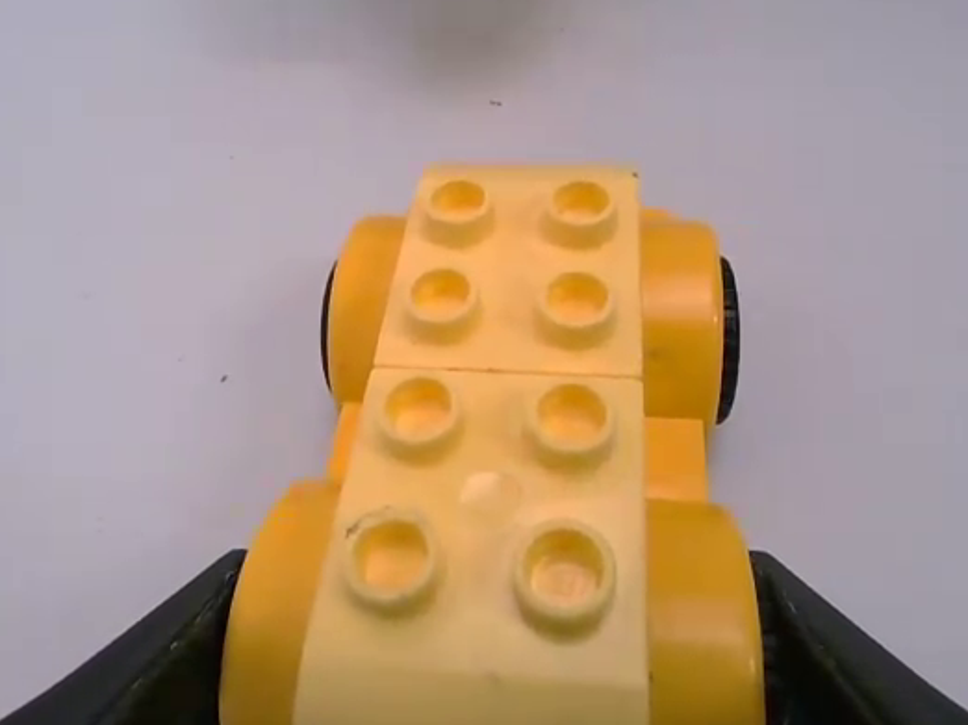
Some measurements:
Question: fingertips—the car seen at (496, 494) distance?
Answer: 2.7 cm

